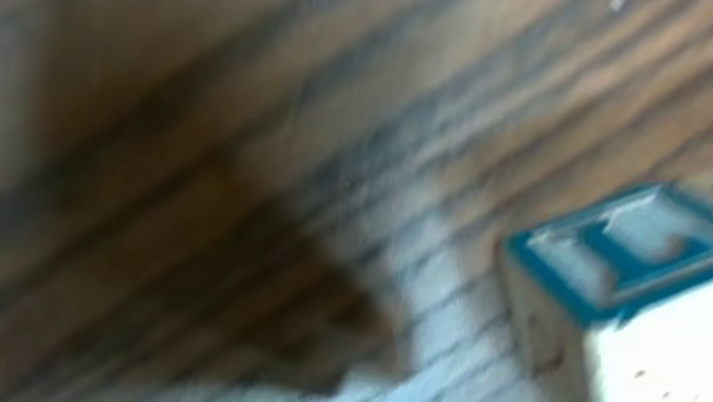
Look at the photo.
<question>how far apart the point at column 225, row 345 and the point at column 611, row 52
A: 37.0 cm
B: 21.6 cm
C: 7.3 cm
D: 12.6 cm</question>
<answer>C</answer>
<question>which is deeper the point at column 97, row 8 or the point at column 505, row 268
A: the point at column 505, row 268
B: the point at column 97, row 8</question>
<answer>A</answer>
<question>How far is the point at column 505, row 268 from the point at column 97, row 8?
A: 6.9 cm
B: 11.8 cm</question>
<answer>A</answer>
<question>What depth does the camera see the point at column 381, row 209 at?
A: 14.8 cm
B: 9.6 cm</question>
<answer>B</answer>
<question>So how far is the point at column 367, row 207 from the point at column 381, row 209?</question>
<answer>0.2 cm.</answer>
<question>Tell me how far into the scene the point at column 225, row 345 sits, measured from the camera.
A: 9.9 cm
B: 5.5 cm</question>
<answer>A</answer>
